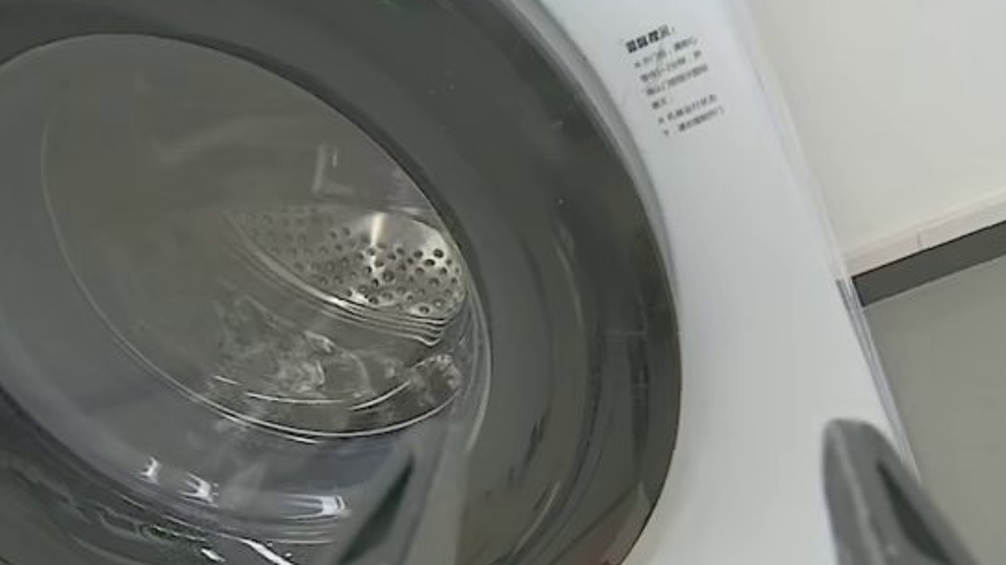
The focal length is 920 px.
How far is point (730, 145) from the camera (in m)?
0.420
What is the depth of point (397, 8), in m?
0.346
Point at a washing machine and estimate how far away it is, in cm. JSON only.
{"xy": [152, 93], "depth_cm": 44.9}
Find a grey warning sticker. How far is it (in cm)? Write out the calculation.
Position in the image: (671, 60)
Edges: (658, 26), (691, 129)
Span in pixels = √((691 − 658)² + (129 − 26)²) = 108 px
Actual span ≈ 4.6 cm
Depth = focal length × actual span / span in pixels = 920 × 4.6 / 108 = 39.2 cm
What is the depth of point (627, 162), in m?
0.381
